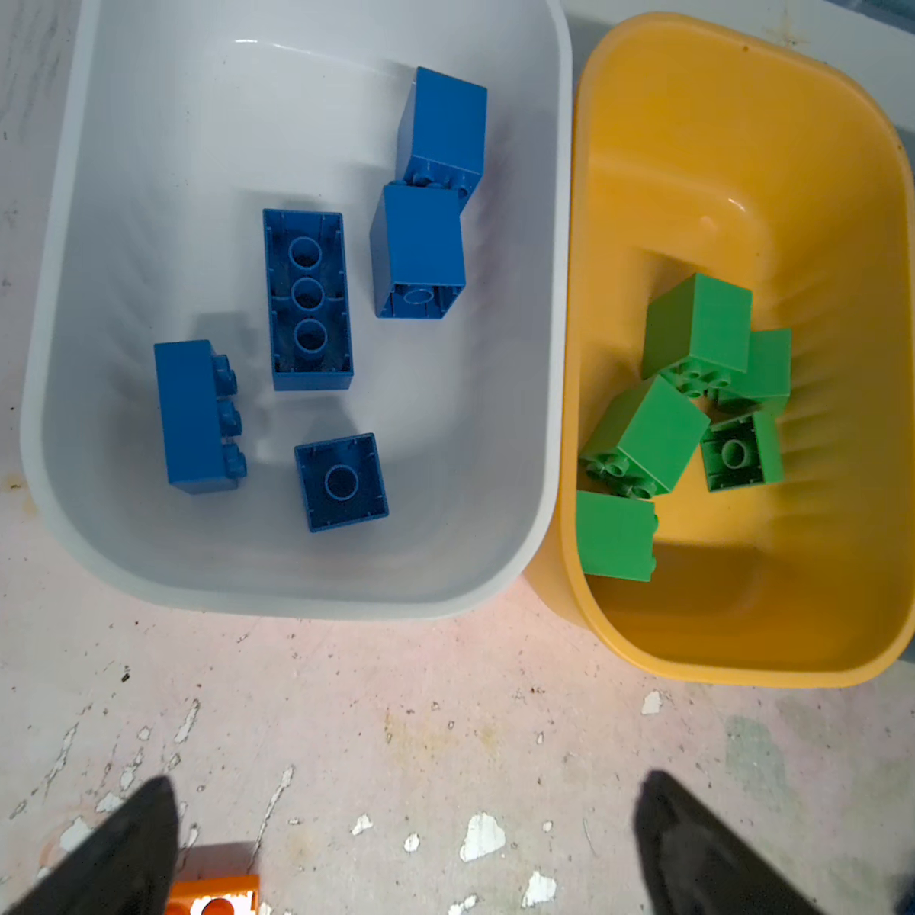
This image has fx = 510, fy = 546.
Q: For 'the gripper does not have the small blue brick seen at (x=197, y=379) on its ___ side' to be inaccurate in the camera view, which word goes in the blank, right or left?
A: left
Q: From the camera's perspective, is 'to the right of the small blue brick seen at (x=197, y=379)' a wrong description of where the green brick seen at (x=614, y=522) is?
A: no
